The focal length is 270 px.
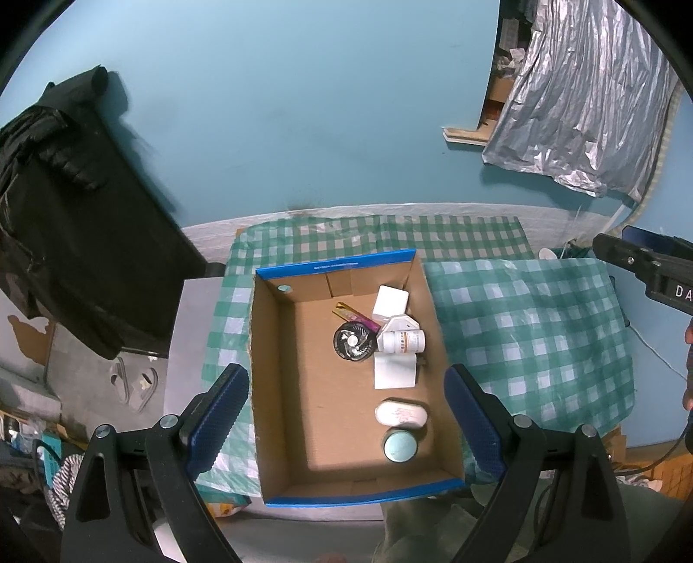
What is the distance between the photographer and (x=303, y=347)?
1.335 feet

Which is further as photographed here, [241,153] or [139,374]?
[139,374]

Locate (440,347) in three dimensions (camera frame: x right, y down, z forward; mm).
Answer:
(112, 65, 292)

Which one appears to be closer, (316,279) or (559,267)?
(316,279)

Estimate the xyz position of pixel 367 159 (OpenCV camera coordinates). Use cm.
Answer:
(7.0, -39.9, 72.8)

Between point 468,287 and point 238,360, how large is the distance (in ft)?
1.358

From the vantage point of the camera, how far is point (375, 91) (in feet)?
1.710

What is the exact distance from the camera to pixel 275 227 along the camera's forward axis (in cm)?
94.4

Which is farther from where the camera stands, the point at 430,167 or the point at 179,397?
the point at 430,167

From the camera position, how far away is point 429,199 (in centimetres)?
87.5

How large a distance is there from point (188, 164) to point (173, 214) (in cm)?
28.1

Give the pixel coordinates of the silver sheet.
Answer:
(581, 108)

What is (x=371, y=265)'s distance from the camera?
0.362m

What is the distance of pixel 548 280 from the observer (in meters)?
0.424

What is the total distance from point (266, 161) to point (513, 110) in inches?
28.75

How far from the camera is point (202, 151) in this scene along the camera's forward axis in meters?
0.645

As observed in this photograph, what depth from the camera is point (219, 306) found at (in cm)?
45.4

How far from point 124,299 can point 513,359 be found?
3.315 ft
